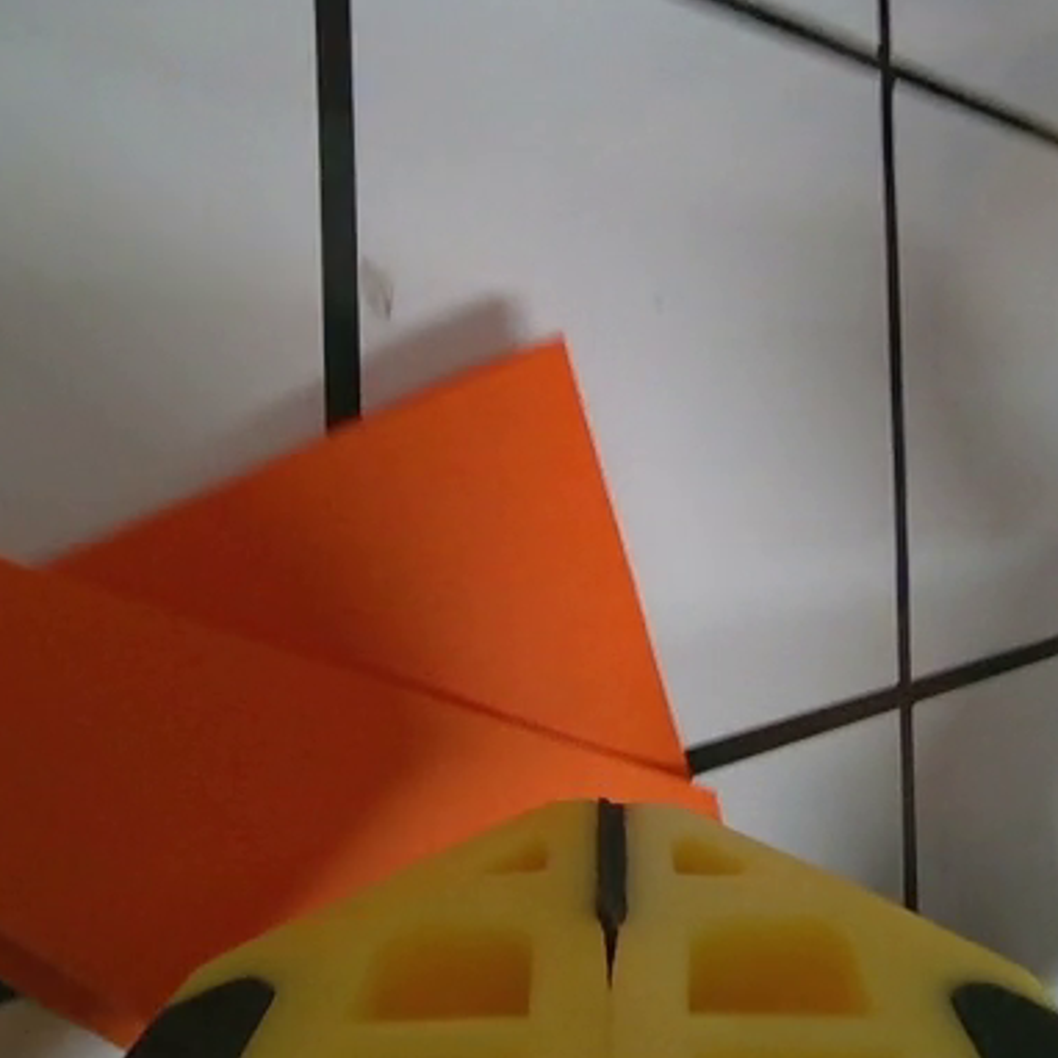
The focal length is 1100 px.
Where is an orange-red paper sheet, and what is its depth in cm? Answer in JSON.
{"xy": [81, 785], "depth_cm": 8.7}
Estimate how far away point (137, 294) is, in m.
0.092
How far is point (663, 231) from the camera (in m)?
0.137
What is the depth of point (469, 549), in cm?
11.3
